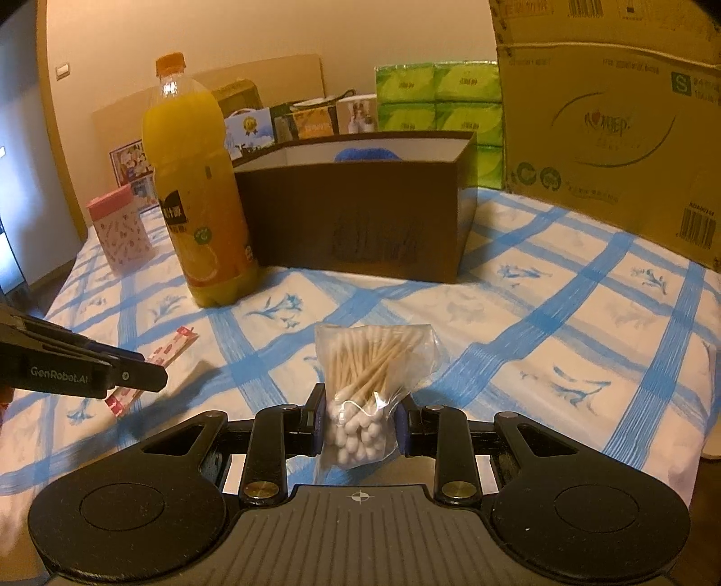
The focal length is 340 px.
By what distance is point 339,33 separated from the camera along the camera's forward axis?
136.0cm

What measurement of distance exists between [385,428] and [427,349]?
1.93 inches

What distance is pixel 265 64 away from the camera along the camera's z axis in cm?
144.9

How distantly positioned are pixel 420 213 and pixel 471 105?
38.9cm

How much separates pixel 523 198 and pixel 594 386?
0.400 metres

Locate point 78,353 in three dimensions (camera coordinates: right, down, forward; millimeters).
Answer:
(-146, 22, 128)

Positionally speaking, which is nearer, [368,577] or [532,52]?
[368,577]

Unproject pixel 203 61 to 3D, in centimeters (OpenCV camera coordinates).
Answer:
(-83.7, -133.1, 128.6)

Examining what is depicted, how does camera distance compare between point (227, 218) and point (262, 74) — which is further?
point (262, 74)

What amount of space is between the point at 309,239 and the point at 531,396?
0.848ft

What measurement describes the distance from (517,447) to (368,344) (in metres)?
0.093

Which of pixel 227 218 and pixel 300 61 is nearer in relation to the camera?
pixel 227 218

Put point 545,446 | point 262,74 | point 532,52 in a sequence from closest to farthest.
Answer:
point 545,446 → point 532,52 → point 262,74

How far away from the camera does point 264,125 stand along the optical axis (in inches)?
32.34

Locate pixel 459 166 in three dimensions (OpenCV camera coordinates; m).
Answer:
(0.086, -0.126, 0.266)

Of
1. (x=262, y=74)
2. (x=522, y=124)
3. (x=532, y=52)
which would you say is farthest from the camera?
(x=262, y=74)

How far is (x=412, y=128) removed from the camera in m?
0.590

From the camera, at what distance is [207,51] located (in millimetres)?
1265

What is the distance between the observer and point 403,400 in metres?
0.129

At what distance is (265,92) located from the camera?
152.6cm

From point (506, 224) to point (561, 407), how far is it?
11.79 inches

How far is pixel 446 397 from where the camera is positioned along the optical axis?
205 mm

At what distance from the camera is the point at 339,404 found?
128 mm
